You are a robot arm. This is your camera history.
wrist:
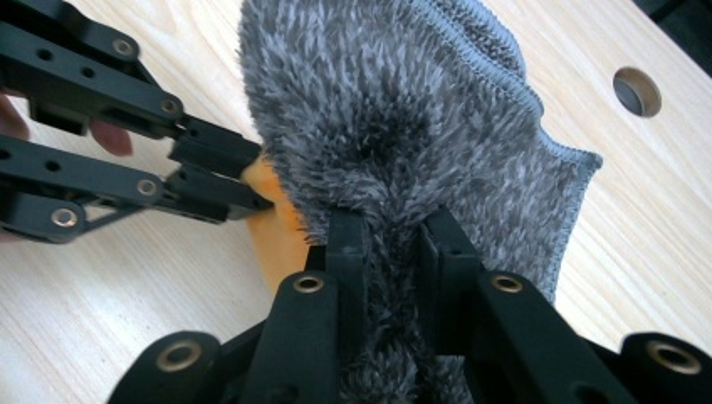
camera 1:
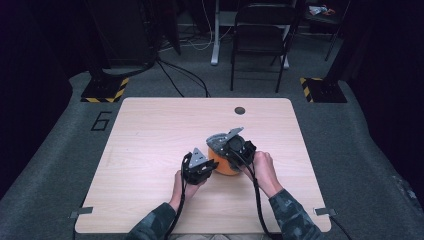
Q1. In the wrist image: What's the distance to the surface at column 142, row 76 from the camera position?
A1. ~13.0 cm

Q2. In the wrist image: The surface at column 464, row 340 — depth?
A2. ~7.8 cm

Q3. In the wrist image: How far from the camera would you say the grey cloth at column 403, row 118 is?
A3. ~8.9 cm

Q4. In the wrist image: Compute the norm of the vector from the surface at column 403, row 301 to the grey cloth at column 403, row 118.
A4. ~4.5 cm

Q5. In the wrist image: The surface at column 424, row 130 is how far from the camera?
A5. ~9.1 cm

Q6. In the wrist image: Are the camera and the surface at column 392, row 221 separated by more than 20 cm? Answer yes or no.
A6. no

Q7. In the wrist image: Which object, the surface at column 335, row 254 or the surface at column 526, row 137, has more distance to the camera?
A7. the surface at column 526, row 137

